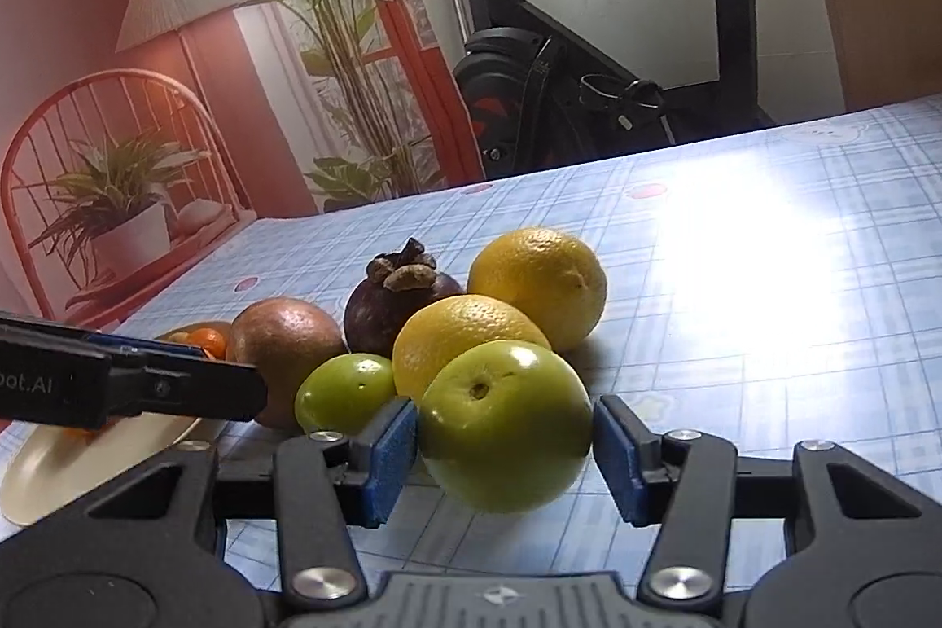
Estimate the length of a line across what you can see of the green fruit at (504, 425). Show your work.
True size ≈ 4.1 cm
Endpoints: (504, 340), (504, 513)
Apparent size = 513 − 340 = 173 px
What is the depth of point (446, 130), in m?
1.258
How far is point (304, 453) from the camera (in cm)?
8.8
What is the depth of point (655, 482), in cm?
9.3
